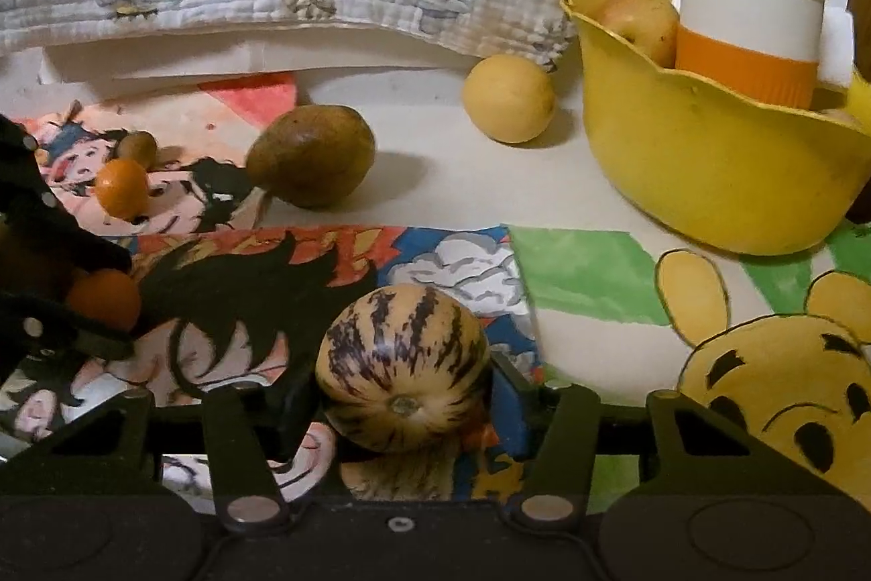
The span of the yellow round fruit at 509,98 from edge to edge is 60 mm.
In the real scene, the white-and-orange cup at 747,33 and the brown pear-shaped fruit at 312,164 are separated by 213 mm, point to point.
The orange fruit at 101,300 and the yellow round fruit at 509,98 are 242 mm apart.
